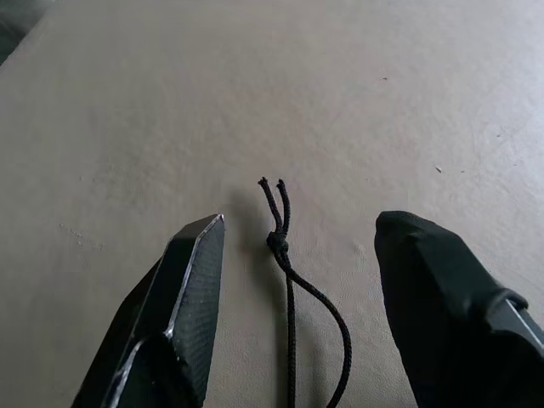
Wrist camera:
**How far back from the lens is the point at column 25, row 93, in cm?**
14.3

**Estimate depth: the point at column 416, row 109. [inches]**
6.1

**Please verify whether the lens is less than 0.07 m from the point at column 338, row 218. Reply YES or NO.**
NO

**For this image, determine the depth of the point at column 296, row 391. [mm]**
93

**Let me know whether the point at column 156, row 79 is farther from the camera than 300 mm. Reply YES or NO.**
NO

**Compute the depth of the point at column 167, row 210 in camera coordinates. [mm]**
121

